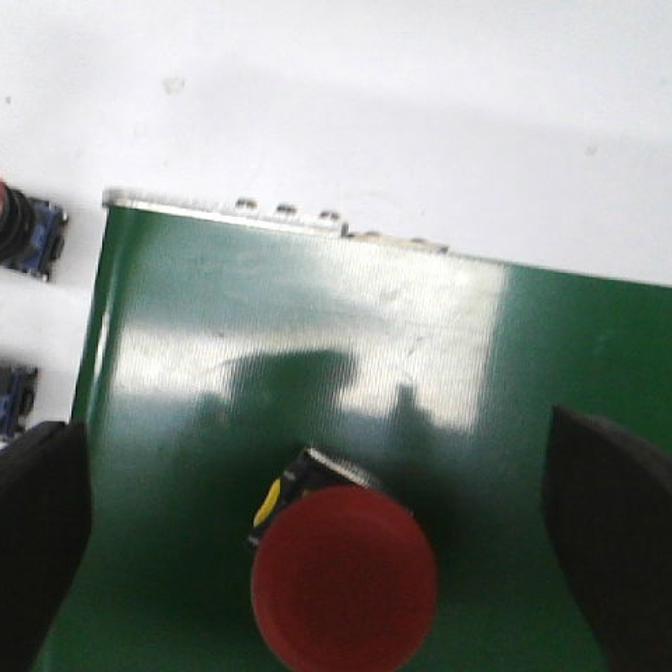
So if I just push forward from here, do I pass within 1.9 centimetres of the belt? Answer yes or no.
no
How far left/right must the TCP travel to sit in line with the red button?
right: 0.7 centimetres
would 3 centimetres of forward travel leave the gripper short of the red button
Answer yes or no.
no
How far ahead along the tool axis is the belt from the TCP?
around 10.1 centimetres
